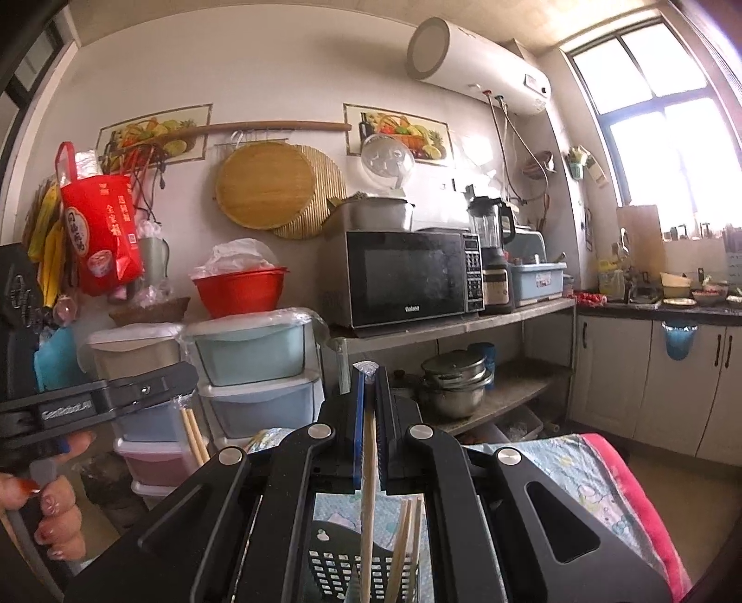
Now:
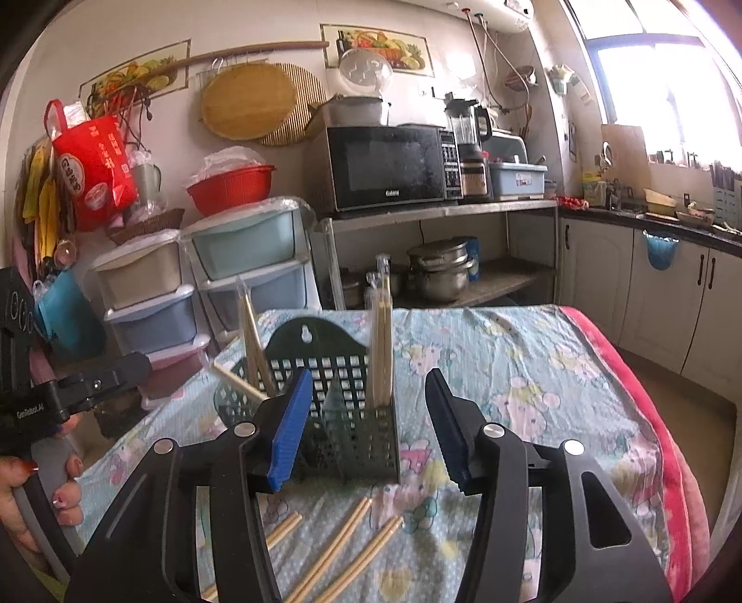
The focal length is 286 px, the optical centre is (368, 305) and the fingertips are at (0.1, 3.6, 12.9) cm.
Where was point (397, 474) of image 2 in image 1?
out of view
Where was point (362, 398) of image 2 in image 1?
[382, 597]
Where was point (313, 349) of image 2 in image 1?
[330, 546]
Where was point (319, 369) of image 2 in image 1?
[335, 562]
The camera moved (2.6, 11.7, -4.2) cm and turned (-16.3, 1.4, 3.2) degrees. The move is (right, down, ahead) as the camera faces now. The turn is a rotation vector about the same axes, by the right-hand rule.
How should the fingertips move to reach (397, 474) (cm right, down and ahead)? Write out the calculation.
In image 1: out of view, so can't triangulate
Depth by eye: about 24.9 cm
Right of the camera: about 2.9 cm
Down from the camera: about 17.0 cm
Offset = (right, down, depth) - fingertips = (2.9, 17.0, 24.9) - (0.1, 3.6, 12.9) = (2.8, 13.4, 12.0) cm
If I closed now, would that point be between the fingertips? no
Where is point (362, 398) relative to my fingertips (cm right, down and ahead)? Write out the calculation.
In image 1: (382, 597)
Lens distortion: too large to triangulate
Depth by eye: about 29.9 cm
Right of the camera: about -0.6 cm
Down from the camera: about 10.2 cm
Offset = (right, down, depth) - fingertips = (-0.6, 10.2, 29.9) - (0.1, 3.6, 12.9) = (-0.7, 6.6, 17.0) cm
If I closed now, would that point be between the fingertips? no
